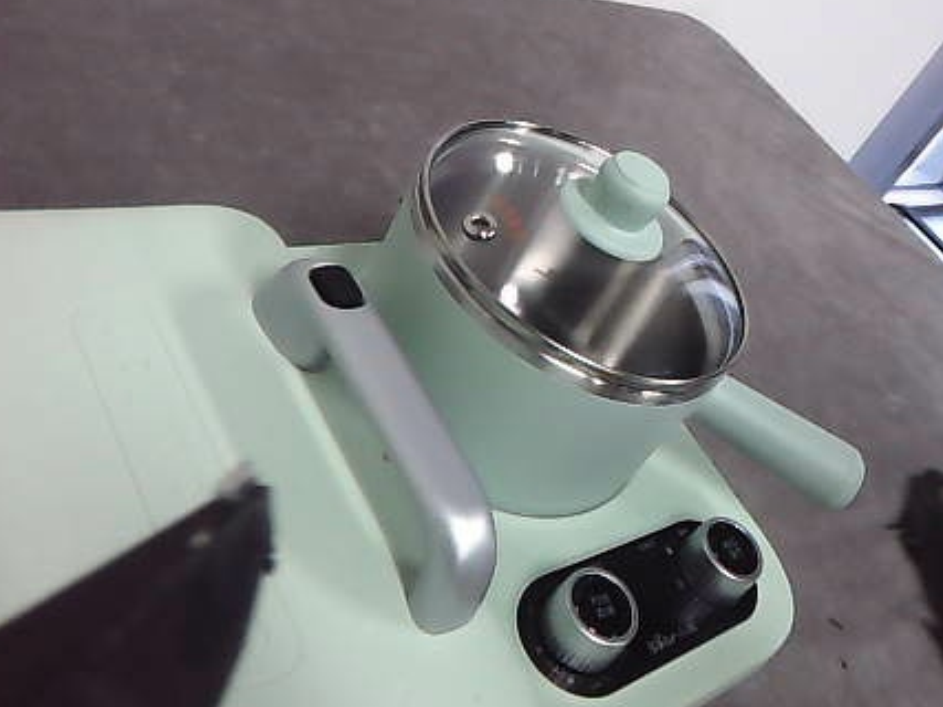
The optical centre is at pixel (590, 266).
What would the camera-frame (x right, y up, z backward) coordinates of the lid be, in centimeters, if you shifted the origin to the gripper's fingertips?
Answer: (-1.3, 3.9, -27.7)
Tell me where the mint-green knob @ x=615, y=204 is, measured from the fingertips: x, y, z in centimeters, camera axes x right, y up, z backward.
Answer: (0.9, 5.5, -27.9)
